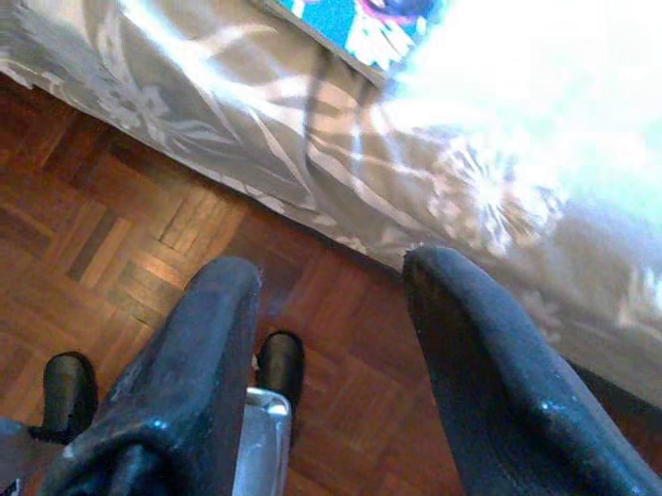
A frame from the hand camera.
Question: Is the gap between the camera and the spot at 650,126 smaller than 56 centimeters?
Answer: Yes.

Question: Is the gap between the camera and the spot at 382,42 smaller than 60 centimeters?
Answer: Yes.

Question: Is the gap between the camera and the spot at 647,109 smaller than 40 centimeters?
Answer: Yes.

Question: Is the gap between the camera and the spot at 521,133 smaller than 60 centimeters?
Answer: Yes.

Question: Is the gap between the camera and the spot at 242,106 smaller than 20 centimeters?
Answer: No.

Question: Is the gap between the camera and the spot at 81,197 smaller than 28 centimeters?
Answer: No.

